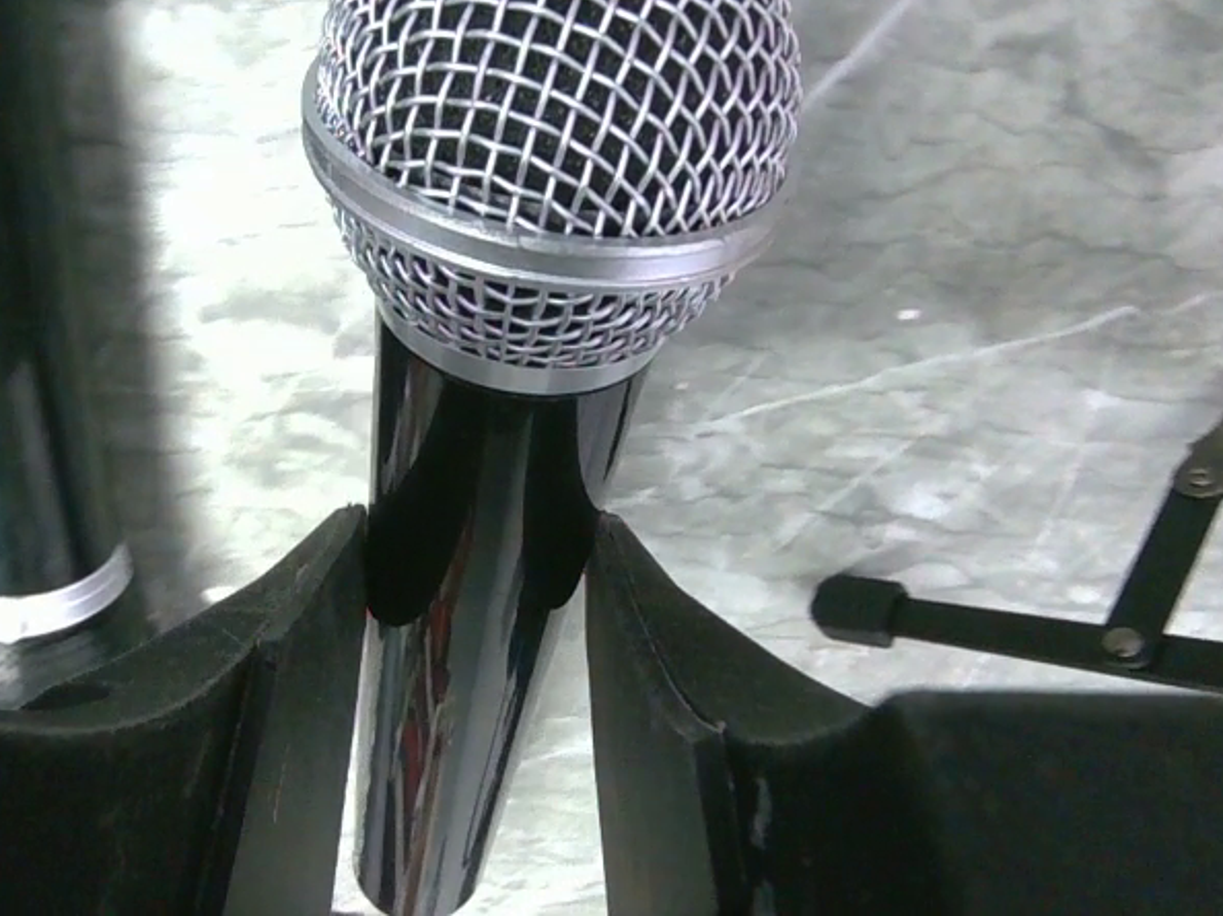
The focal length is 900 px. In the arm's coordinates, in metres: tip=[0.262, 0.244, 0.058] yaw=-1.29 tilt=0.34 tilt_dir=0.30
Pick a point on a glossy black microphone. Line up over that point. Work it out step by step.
Glossy black microphone: at (550, 134)
Spot straight below the gripper: (478, 530)
Gap right in the picture ~ 0.011 m
Gap up in the picture ~ 0.071 m
Picture right, in the arm's axes = (cos(yaw), sin(yaw)) = (cos(-1.29), sin(-1.29)) = (0.277, -0.961)
Picture up, in the arm's axes = (-sin(yaw), cos(yaw)) = (0.961, 0.277)
Move = gap right * picture right + gap up * picture up = 0.011 * (0.277, -0.961) + 0.071 * (0.961, 0.277) = (0.071, 0.009) m
Target = tip + move = (0.262, 0.244) + (0.071, 0.009) = (0.333, 0.253) m
Distance to move = sqrt(0.071**2 + 0.009**2) = 0.072 m
Lined up before the move (within 0.02 m)? 0.072 >= 0.02, so no
